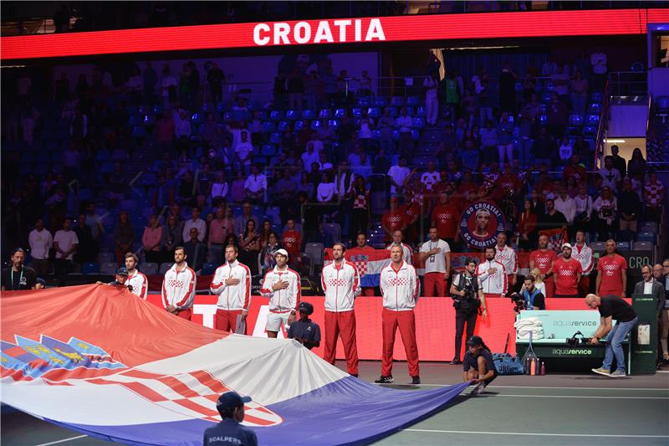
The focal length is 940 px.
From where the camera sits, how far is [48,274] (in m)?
22.8

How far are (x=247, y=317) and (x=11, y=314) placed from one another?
26.2 feet

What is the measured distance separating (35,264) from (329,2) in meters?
13.1

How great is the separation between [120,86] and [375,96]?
30.8 ft

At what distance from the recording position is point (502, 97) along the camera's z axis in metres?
26.8

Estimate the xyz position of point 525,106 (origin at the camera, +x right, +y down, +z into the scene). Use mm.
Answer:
(5356, -3258, 26391)

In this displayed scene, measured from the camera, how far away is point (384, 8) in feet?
97.6

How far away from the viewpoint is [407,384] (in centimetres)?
1484

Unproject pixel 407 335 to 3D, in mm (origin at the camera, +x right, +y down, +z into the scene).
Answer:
(1174, 1812, 15109)

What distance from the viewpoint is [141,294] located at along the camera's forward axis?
16.1 metres

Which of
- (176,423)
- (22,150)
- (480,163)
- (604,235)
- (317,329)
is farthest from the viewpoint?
(22,150)

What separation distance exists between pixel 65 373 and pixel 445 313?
9224 millimetres

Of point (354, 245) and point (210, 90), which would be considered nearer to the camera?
point (354, 245)

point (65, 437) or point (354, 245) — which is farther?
point (354, 245)

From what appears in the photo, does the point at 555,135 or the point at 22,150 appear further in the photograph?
the point at 22,150

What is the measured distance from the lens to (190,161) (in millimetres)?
26922

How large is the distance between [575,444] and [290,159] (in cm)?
1632

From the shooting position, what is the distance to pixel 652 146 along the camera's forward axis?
2555 centimetres

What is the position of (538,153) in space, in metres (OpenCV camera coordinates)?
(5.26, -1.79, 24.33)

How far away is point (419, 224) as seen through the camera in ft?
68.2

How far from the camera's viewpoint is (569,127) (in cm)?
2608

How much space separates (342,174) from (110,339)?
37.4 ft

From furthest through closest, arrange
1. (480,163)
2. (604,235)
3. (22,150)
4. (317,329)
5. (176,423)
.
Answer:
1. (22,150)
2. (480,163)
3. (604,235)
4. (317,329)
5. (176,423)
